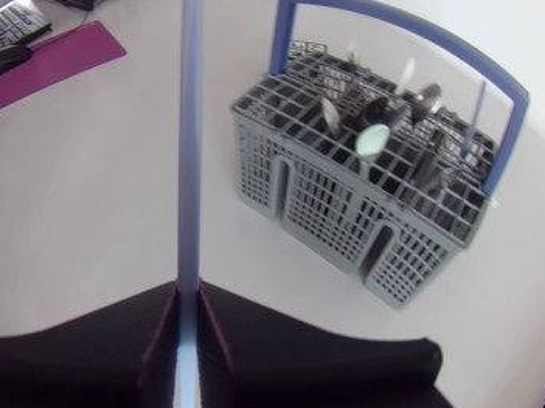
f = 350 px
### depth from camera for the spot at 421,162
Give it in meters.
0.262

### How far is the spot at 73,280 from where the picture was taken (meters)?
0.303

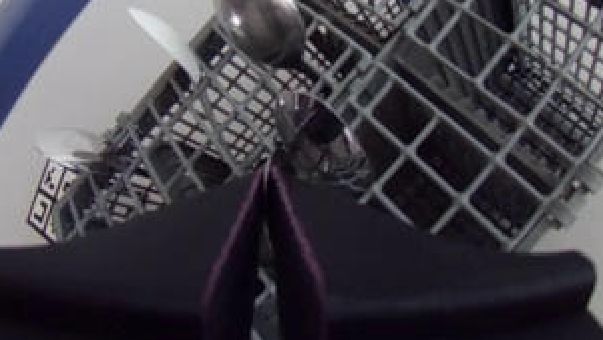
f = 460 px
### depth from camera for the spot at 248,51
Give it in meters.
0.141

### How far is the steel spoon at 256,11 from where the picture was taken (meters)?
0.131

